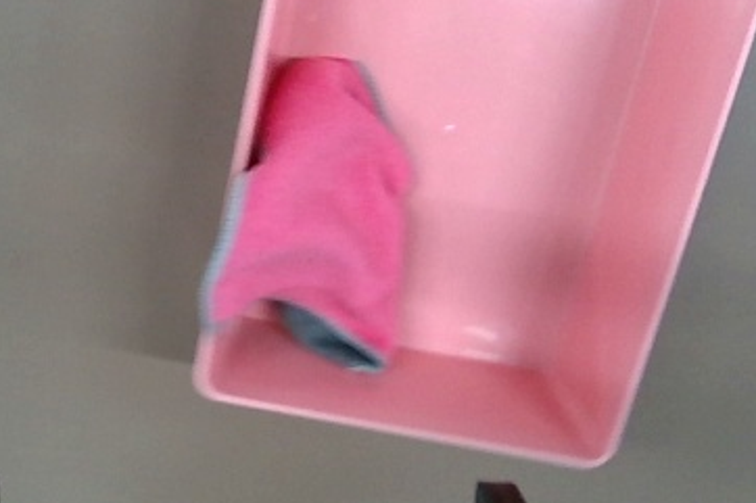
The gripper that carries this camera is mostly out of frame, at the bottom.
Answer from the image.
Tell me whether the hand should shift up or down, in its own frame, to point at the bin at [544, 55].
It's up.
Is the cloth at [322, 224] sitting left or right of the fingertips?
For the cloth at [322, 224], it's right.
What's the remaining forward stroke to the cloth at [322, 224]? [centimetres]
28.8 centimetres.
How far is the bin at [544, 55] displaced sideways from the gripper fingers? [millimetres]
167 millimetres to the right, roughly.
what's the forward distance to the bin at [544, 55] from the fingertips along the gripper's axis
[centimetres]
Roughly 35.1 centimetres.
